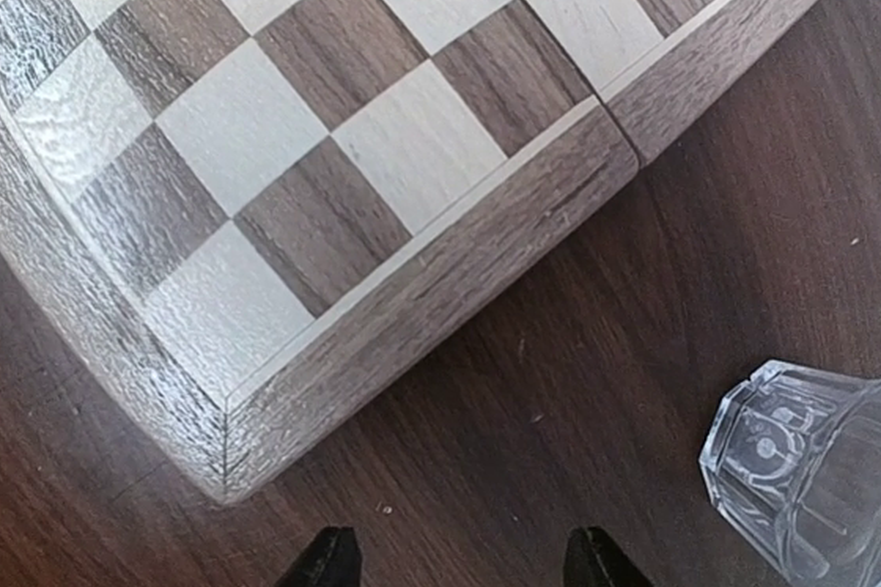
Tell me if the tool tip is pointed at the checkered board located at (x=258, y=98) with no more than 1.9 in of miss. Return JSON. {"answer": false}
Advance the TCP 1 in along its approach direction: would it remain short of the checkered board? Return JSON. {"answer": true}
